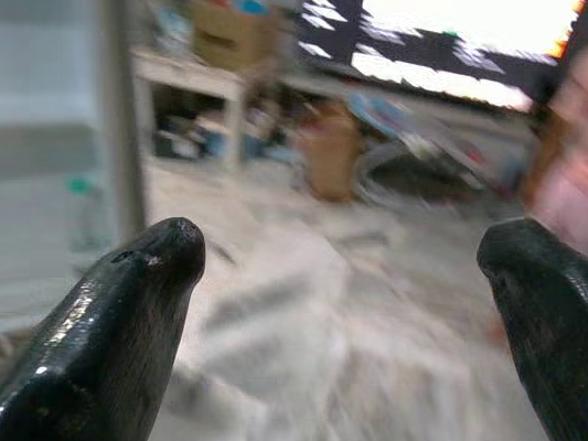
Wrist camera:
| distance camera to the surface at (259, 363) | 1079 millimetres. |
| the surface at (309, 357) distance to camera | 1105 millimetres. |
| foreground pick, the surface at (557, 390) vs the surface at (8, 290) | The surface at (557, 390). |
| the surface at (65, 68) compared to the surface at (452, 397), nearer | The surface at (65, 68). |
